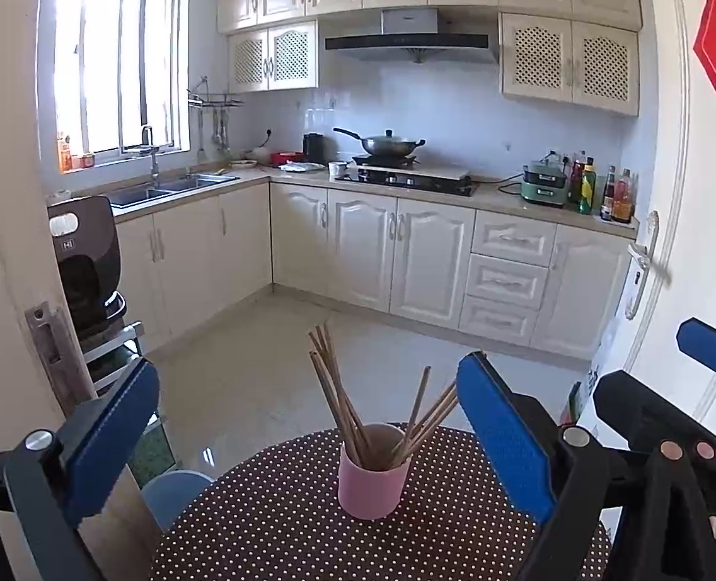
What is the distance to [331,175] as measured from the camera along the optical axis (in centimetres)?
219.3

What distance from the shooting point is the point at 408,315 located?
2165mm

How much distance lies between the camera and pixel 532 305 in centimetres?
180.9

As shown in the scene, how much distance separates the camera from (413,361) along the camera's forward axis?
1911 millimetres

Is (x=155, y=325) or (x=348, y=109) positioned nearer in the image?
(x=155, y=325)

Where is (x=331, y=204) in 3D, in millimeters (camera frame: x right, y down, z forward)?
(-145, -477, 2109)

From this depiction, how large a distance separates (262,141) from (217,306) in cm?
143.0

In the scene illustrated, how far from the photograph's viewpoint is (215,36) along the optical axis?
214.0 cm

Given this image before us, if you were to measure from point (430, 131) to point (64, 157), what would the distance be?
2118 mm

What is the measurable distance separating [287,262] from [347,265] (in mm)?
429

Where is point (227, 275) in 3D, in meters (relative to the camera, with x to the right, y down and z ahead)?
(-0.729, -0.079, 2.091)

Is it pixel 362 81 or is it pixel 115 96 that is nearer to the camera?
pixel 115 96

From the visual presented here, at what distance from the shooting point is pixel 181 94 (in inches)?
82.50

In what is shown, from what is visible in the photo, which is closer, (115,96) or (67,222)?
(67,222)

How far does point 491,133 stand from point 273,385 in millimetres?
1819

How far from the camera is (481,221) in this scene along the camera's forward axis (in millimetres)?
1773

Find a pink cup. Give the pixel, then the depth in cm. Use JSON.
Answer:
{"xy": [372, 486], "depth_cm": 40.1}

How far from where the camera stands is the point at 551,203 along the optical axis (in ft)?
5.623
